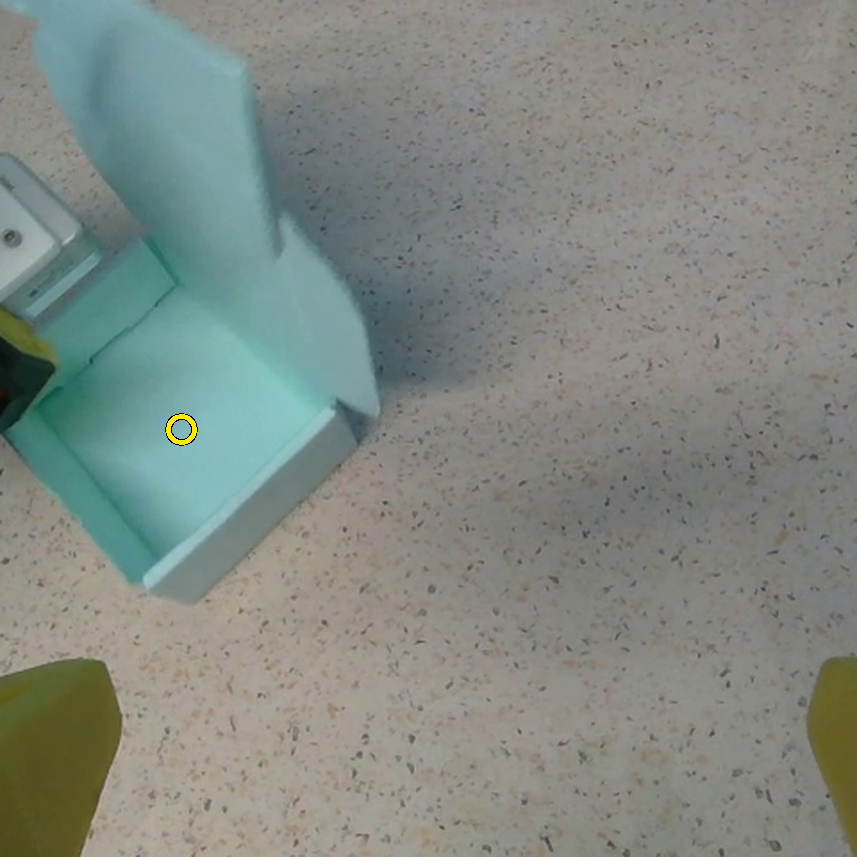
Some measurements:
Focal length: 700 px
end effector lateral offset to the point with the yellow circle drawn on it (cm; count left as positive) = 13.3
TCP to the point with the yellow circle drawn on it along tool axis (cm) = 23.7
